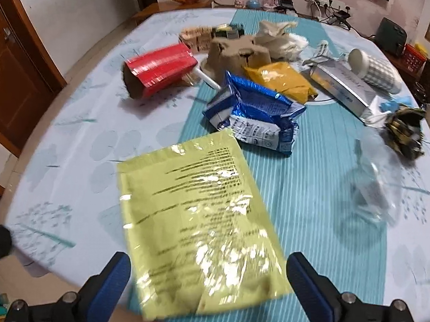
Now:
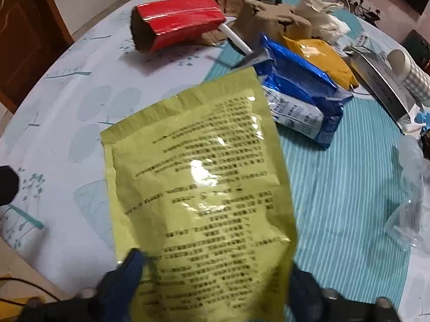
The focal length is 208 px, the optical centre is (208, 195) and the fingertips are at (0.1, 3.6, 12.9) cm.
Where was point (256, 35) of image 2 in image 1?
[223, 73]
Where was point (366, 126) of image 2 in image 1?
[327, 128]
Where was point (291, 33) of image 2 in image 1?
[253, 62]
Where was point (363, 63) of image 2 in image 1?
[321, 72]
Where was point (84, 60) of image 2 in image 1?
[88, 109]
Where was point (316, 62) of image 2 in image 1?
[274, 85]
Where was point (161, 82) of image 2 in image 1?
[154, 124]
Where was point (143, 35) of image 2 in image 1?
[134, 85]
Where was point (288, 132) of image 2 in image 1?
[255, 148]
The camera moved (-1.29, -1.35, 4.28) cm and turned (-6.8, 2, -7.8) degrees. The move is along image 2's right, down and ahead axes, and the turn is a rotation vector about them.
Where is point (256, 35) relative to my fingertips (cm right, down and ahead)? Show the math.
Same point in image 1: (223, 73)
Lens distortion: too large to triangulate
Depth by eye ≈ 16.4 cm
Right of the camera ≈ 4.9 cm
Down from the camera ≈ -16.6 cm
Offset = (right, down, depth) − fingertips = (4.9, -16.6, 16.4) − (0.1, 3.6, 12.9) = (4.8, -20.2, 3.5) cm
Between the fingers? no
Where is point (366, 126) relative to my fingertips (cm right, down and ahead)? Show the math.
Same point in image 1: (327, 128)
Lens distortion: too large to triangulate
Depth by eye ≈ 14.3 cm
Right of the camera ≈ 14.6 cm
Down from the camera ≈ -6.3 cm
Offset = (right, down, depth) − fingertips = (14.6, -6.3, 14.3) − (0.1, 3.6, 12.9) = (14.5, -9.9, 1.4) cm
Between the fingers? no
